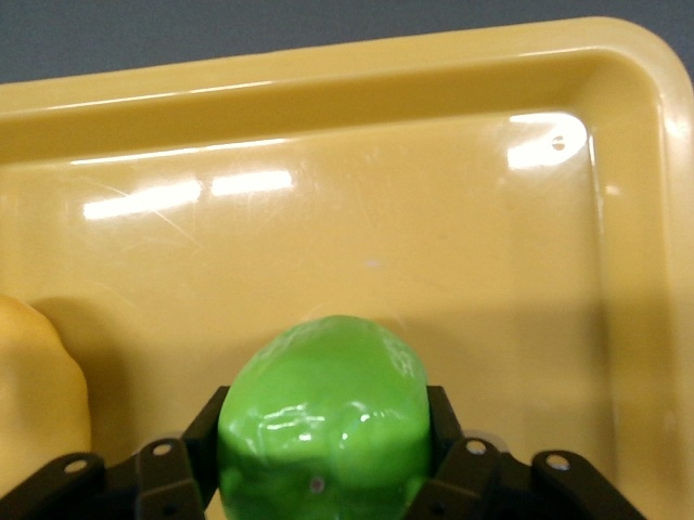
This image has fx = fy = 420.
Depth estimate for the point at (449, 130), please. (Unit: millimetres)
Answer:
185 millimetres.
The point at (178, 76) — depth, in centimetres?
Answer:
16.1 centimetres.
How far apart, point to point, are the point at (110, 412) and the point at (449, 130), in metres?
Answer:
0.202 metres.
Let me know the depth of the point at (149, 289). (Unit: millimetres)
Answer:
192 millimetres.
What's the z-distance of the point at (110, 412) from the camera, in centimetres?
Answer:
19.4 centimetres.
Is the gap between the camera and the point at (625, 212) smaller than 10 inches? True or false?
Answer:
True.
